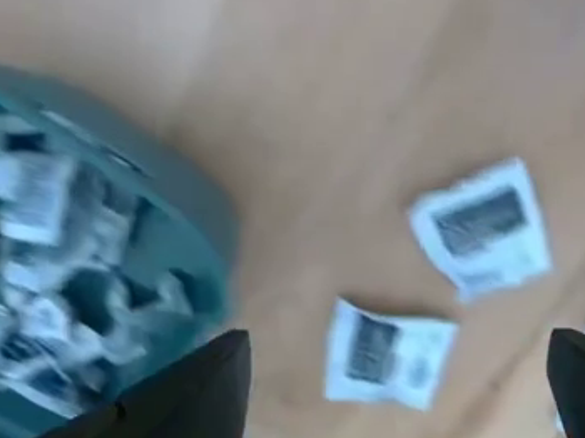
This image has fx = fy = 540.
The straight-line distance between the gripper tips and the small silvery scrap near 478,219 is 132 mm.
